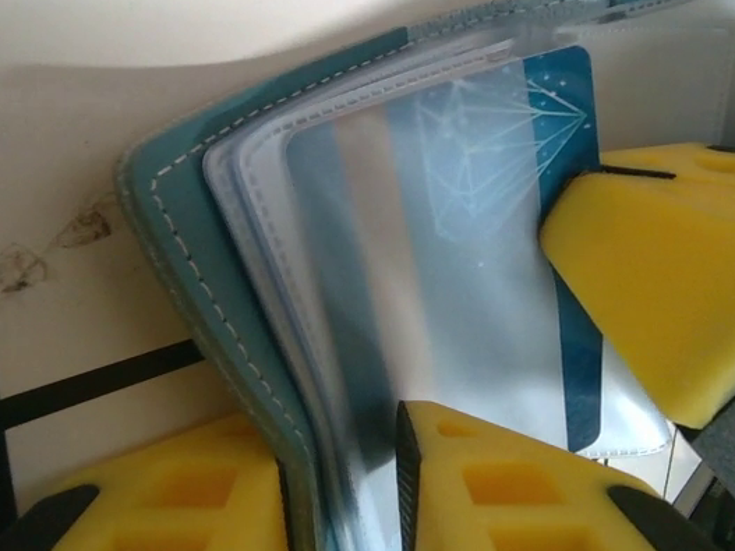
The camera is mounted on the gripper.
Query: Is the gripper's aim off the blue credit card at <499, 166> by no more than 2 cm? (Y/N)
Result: N
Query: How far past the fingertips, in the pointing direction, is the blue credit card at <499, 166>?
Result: 1.9 cm
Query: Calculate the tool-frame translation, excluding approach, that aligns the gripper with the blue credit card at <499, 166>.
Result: right 2.5 cm and up 4.0 cm
